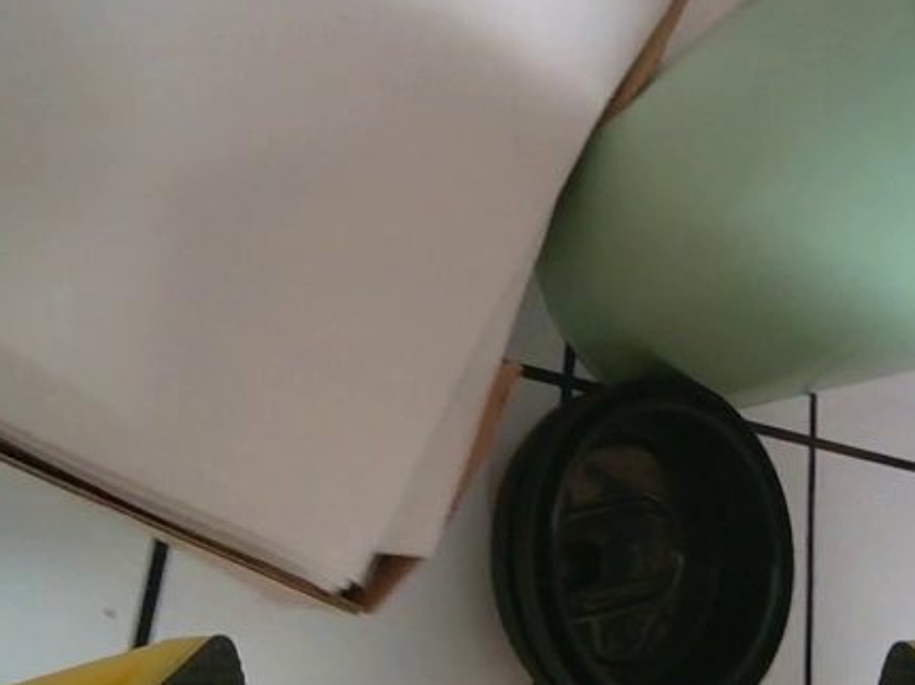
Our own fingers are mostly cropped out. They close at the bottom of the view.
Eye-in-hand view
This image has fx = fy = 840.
fingertips to the white paper bag seen at column 194, row 177, forward component along the gripper's axis only?
(A) 6.1 inches
(B) 16.2 inches
(C) 9.9 inches
(D) 3.7 inches
D

the 3d offset from hand to the mint green holder seen at column 830, row 177 in hand frame
(A) left 2.0 inches / up 1.4 inches / forward 3.6 inches
(B) right 2.0 inches / up 1.4 inches / forward 3.6 inches
(C) left 2.0 inches / down 1.4 inches / forward 3.6 inches
(D) right 2.0 inches / down 1.4 inches / forward 3.6 inches
B

does the gripper's pointing line pass within 1.7 inches of the white paper bag seen at column 194, row 177
(A) No
(B) Yes
A

